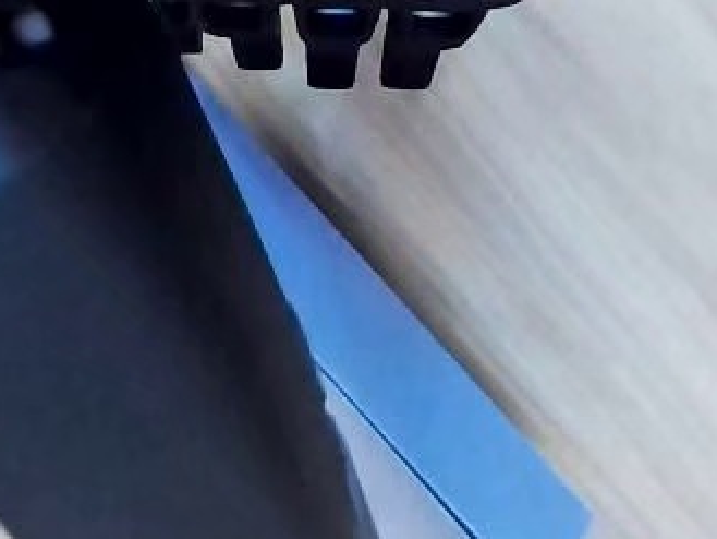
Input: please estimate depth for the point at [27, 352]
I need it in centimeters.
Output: 5.2
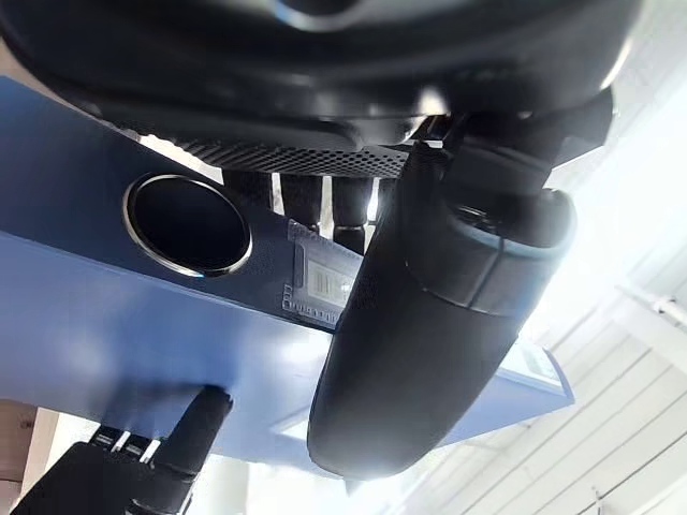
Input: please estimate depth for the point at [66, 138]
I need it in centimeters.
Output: 7.7
